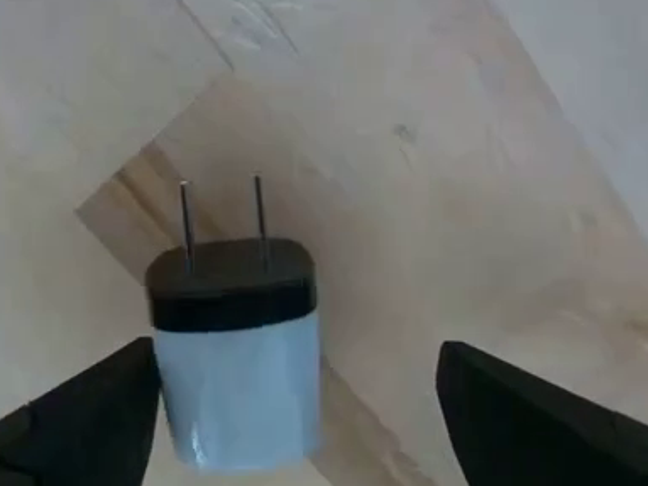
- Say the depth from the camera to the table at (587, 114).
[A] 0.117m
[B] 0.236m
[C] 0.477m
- [A] 0.117m
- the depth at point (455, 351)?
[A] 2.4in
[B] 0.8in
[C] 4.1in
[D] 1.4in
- [C] 4.1in
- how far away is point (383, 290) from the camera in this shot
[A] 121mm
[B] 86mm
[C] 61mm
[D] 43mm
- [A] 121mm
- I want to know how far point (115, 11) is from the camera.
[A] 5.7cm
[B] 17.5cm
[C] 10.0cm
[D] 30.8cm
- [C] 10.0cm
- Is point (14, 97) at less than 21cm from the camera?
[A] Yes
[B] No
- [A] Yes
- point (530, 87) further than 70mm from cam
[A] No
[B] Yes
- [B] Yes
